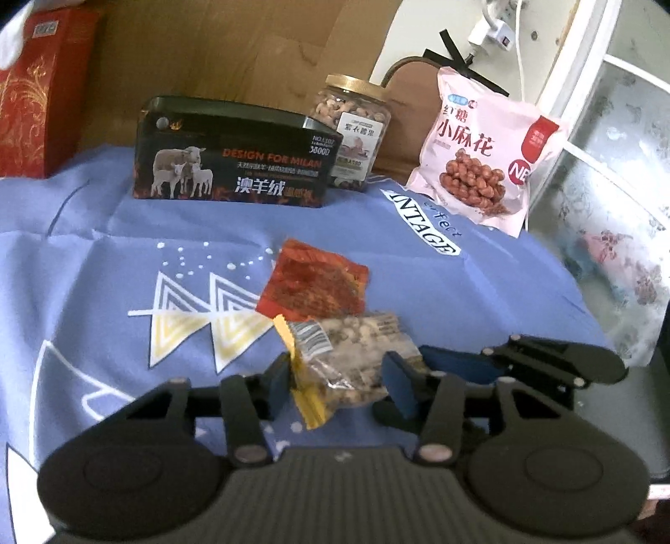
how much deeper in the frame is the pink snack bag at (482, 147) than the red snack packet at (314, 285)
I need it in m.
0.206
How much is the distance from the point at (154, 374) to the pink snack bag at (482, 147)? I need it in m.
0.494
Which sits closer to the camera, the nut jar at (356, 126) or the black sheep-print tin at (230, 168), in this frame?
black sheep-print tin
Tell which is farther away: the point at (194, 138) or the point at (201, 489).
point at (194, 138)
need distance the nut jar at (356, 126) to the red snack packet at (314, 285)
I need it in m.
0.256
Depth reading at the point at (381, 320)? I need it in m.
0.188
